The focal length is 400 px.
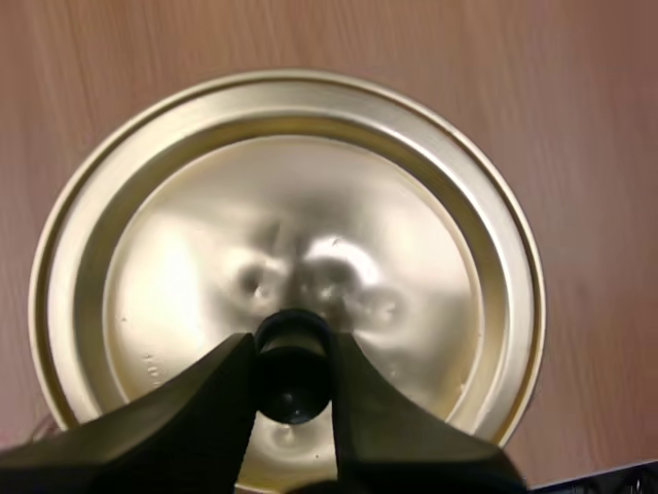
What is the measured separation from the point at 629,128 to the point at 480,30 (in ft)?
0.378

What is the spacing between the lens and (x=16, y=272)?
23.8 cm

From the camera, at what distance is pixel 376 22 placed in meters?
0.244

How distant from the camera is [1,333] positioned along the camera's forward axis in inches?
9.41

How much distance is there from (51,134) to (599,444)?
0.397 metres

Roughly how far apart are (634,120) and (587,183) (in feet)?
0.167

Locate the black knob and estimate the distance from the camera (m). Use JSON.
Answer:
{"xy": [293, 380], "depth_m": 0.113}

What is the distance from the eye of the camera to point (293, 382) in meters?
0.113

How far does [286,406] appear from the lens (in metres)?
0.114

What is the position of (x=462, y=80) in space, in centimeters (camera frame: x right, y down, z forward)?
(7.8, -10.3, 24.8)

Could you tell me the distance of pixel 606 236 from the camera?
256mm

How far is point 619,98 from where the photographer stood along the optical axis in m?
0.254

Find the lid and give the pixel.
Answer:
(309, 185)

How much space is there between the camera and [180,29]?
0.780ft

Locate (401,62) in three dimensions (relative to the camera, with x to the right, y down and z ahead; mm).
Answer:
(40, -113, 245)

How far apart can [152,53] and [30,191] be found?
0.111 metres
